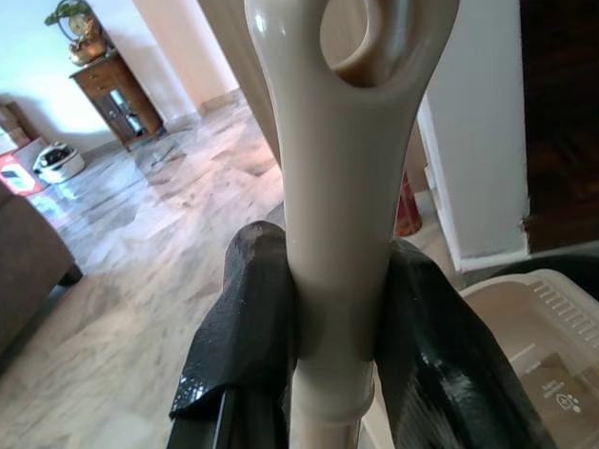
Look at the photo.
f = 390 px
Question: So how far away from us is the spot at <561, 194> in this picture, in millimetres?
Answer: That's 767mm.

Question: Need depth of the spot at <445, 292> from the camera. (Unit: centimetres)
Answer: Its depth is about 7.1cm.

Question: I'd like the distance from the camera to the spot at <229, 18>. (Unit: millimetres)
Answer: 962mm.

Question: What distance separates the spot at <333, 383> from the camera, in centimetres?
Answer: 8.8cm from the camera.

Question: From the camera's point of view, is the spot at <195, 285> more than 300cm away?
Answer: no

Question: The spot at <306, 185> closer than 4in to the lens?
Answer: yes

